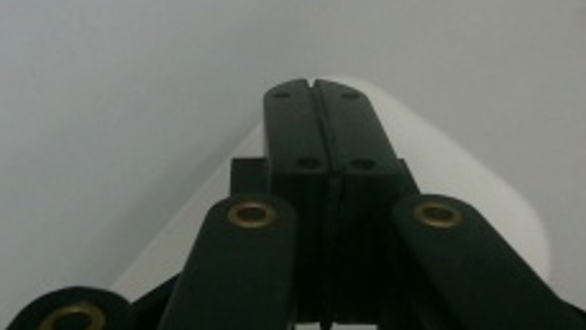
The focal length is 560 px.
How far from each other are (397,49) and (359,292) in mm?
103

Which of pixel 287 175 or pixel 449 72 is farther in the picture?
pixel 449 72

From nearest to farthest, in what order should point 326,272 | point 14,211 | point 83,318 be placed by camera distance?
point 83,318, point 326,272, point 14,211

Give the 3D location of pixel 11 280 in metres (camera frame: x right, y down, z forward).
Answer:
(-0.072, 0.030, 0.140)

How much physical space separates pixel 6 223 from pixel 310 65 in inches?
3.75

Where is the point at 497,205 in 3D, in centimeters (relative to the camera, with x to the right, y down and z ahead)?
(4.5, 0.9, 12.4)

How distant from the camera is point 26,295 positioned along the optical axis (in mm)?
139

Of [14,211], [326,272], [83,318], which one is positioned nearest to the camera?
[83,318]

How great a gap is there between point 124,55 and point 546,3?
133mm

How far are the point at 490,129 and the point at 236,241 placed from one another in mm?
115

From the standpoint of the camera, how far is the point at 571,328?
2.19 inches

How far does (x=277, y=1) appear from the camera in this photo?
17.1 cm

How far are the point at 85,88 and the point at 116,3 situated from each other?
0.096ft

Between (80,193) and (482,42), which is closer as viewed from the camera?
(80,193)

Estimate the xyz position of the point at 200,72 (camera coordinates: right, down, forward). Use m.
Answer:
(-0.027, -0.027, 0.162)

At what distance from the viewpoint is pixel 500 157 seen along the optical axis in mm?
161

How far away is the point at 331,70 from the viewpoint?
165mm

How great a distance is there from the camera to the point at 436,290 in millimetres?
61

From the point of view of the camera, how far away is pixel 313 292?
85mm

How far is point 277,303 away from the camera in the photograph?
0.197ft

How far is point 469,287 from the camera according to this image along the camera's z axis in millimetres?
61

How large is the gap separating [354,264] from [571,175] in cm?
10.6
